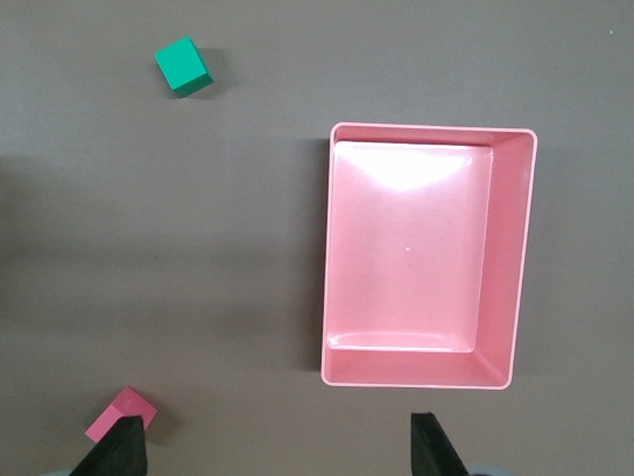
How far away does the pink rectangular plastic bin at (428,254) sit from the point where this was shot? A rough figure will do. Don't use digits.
Twenty-five inches
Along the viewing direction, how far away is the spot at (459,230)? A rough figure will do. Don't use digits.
Twenty-five inches
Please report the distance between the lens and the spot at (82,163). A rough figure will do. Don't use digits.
Twenty-four inches
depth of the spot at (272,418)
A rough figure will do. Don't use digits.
Twenty-six inches
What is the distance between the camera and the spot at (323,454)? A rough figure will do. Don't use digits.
Twenty-seven inches
